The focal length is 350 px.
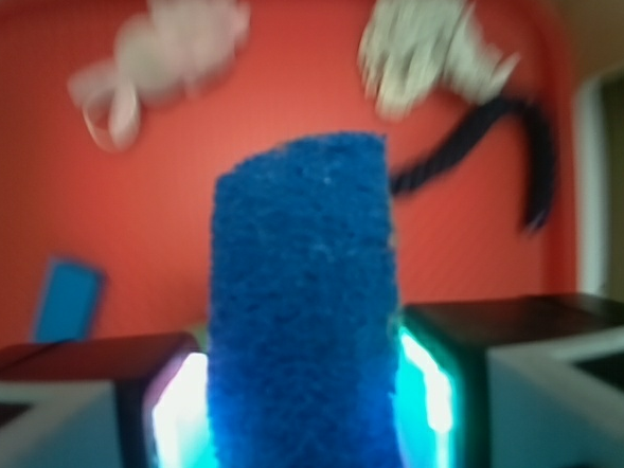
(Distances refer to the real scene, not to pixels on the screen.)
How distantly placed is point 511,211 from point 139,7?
0.924 ft

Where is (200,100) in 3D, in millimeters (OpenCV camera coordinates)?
(-70, -85, 217)

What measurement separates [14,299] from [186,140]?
153 millimetres

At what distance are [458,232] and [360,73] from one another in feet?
0.406

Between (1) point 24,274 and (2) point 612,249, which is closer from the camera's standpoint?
(1) point 24,274

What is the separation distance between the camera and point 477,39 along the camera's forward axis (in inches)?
9.24

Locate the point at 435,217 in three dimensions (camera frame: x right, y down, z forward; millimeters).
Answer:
(83, -11, 235)

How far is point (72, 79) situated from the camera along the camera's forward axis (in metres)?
0.208

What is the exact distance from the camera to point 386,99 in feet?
0.727

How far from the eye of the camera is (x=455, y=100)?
23.3 centimetres

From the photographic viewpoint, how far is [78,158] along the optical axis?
0.689 feet

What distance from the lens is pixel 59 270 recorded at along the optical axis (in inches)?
7.95

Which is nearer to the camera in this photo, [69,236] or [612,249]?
[69,236]

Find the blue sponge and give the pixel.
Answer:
(301, 312)

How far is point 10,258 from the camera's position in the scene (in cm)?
20.7

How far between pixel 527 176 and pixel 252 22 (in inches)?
8.37

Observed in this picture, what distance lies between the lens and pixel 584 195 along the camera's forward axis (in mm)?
253
